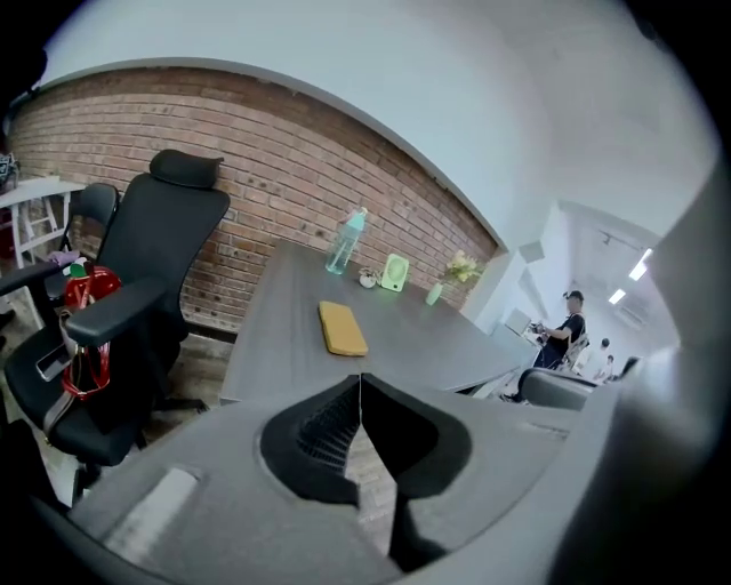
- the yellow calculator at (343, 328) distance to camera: 0.341 m
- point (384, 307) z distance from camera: 0.587 m
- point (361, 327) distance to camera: 0.411 m
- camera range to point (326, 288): 0.519 m
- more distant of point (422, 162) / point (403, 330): point (422, 162)
